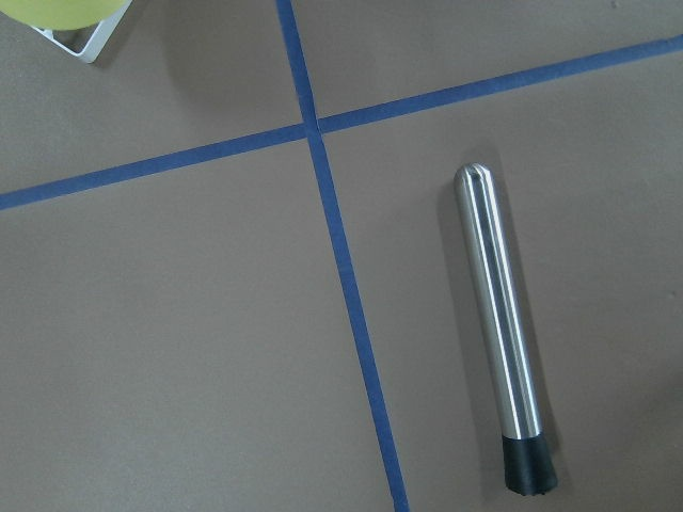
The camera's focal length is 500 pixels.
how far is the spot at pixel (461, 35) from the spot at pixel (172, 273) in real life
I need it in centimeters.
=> 24.0 cm
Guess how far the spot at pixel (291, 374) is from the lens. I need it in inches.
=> 12.9 in
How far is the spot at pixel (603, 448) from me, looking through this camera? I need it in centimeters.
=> 33.2 cm
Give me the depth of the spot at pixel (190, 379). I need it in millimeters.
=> 329 mm
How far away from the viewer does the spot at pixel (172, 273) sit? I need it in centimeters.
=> 32.4 cm
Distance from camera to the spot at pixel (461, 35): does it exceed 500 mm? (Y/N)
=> N
